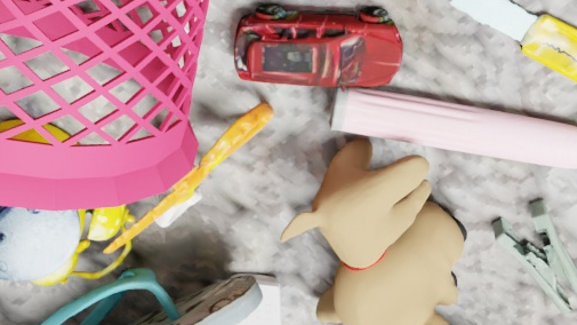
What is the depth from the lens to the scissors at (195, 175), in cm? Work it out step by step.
Opposite edges: (112, 252), (269, 105)
Actual size across the view: about 11.7 cm
Size in pixels = sqrt((269 - 112)^2 + (252 - 105)^2) = 215 px
Focal length: about 1050 px
Distance from the camera = focal length * actual size / size in pixels = 1050 * 11.7 / 215 = 57.1 cm
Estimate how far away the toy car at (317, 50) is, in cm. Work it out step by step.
Opposite edges: (233, 43), (402, 49)
Actual size across the view: about 9.1 cm
Size in pixels = sqrt((402 - 233)^2 + (49 - 43)^2) = 169 px
Distance from the camera = focal length * actual size / size in pixels = 1050 * 9.1 / 169 = 56.5 cm
